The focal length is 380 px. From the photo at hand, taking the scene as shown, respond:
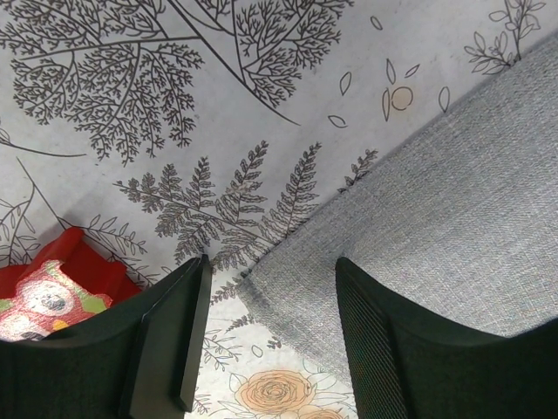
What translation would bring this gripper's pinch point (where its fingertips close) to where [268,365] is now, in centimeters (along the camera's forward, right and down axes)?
(3.6, -0.1, 5.7)

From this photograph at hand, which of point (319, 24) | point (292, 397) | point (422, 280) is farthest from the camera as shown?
point (292, 397)

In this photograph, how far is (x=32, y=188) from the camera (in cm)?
12.9

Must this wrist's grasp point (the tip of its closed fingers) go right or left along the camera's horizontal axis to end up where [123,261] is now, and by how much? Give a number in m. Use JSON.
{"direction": "left", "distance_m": 0.058}

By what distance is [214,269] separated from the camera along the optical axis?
0.152 m

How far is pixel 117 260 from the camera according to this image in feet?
0.482

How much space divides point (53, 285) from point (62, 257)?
0.011m

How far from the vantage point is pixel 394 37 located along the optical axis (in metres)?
0.111

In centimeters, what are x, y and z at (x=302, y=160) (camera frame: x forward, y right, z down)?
(13.0, 0.8, -1.7)

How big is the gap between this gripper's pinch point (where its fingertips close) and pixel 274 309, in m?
0.026

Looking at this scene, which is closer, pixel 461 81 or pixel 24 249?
pixel 461 81

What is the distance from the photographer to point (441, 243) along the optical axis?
151 mm

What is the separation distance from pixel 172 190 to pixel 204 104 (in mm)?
33

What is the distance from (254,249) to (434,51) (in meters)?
0.092

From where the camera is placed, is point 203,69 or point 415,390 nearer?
point 415,390

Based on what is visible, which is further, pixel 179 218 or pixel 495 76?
pixel 179 218

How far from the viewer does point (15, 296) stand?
0.430 ft

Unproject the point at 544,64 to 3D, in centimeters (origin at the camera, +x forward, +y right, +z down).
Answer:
(11.7, 8.3, -4.5)

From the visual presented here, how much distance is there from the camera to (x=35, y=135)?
0.393 ft

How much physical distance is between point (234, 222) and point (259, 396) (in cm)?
11.2

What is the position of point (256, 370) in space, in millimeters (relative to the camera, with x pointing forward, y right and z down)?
(187, -11, 81)

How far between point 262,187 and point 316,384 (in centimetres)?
12.0

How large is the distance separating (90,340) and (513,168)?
14.3 centimetres

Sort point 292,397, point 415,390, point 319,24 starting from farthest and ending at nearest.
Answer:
point 292,397
point 319,24
point 415,390

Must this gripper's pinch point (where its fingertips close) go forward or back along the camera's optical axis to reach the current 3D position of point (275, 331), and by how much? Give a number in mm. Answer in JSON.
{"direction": "forward", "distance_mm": 21}

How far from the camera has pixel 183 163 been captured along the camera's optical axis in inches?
5.03

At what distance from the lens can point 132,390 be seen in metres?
0.069
